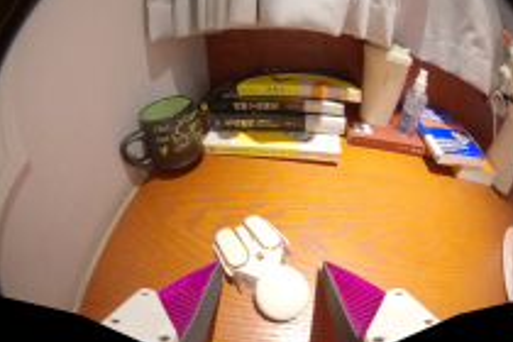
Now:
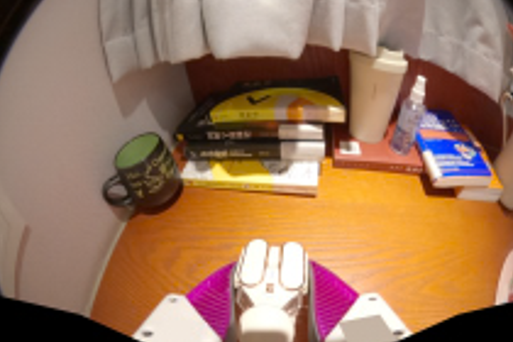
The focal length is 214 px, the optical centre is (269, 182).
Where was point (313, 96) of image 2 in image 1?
[331, 80]
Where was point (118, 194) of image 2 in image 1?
[134, 155]
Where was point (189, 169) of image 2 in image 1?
[211, 137]
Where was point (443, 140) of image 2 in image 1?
[441, 128]
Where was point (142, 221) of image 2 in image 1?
[158, 185]
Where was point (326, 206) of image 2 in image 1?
[347, 174]
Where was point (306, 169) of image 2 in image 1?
[329, 140]
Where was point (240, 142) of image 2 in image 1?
[267, 113]
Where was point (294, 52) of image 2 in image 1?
[336, 30]
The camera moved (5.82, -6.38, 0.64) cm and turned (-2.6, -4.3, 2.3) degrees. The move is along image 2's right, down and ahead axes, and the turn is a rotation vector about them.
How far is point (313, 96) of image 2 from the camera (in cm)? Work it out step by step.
In image 1: (331, 80)
Lens distortion: too large to triangulate
Depth ≈ 31.0 cm
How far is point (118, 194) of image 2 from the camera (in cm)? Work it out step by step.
In image 1: (134, 155)
Lens distortion: too large to triangulate
Depth ≈ 27.6 cm
